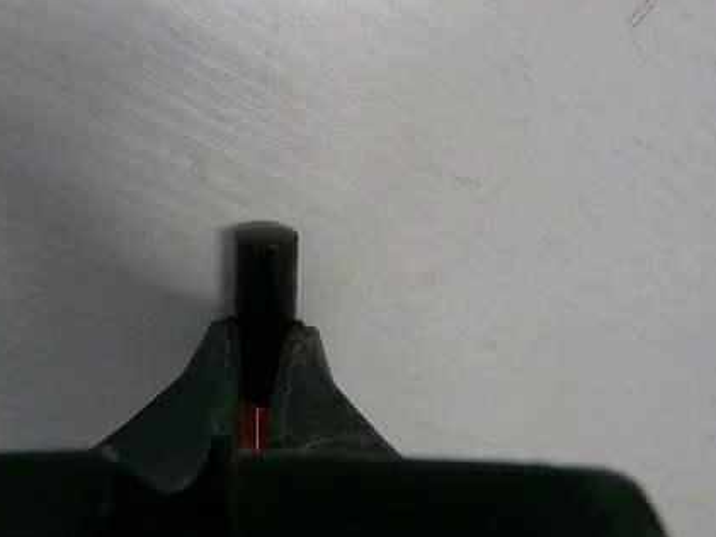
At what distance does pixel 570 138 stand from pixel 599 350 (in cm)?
6.2

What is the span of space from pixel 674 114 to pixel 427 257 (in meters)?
0.065

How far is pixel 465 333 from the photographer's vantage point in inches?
6.63

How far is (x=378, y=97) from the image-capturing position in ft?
0.445

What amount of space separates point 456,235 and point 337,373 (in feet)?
0.141

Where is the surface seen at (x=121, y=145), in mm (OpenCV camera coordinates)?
(-45, -24, 124)

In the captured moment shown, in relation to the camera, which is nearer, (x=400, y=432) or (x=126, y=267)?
(x=126, y=267)

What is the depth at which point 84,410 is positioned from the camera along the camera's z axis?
0.145m

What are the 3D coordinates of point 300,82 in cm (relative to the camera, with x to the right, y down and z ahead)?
(-1.1, -3.6, 12.9)

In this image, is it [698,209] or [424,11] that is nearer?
[424,11]

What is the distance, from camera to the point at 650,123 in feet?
0.519

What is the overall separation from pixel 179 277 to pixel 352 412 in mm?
61

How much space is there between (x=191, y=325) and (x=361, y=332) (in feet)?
0.131

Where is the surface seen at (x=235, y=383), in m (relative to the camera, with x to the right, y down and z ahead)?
(-0.020, 0.018, 0.105)

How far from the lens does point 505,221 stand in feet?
0.517

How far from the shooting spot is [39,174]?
0.397 feet

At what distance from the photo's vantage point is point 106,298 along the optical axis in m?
0.136

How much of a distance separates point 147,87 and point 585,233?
0.352 ft

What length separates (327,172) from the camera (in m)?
0.139

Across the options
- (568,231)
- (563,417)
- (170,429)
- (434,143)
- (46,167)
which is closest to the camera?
(170,429)

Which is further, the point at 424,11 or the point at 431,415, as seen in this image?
the point at 431,415

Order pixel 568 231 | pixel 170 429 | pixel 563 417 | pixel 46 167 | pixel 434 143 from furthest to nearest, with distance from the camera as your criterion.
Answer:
pixel 563 417 → pixel 568 231 → pixel 434 143 → pixel 46 167 → pixel 170 429

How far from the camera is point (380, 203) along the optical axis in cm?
14.6
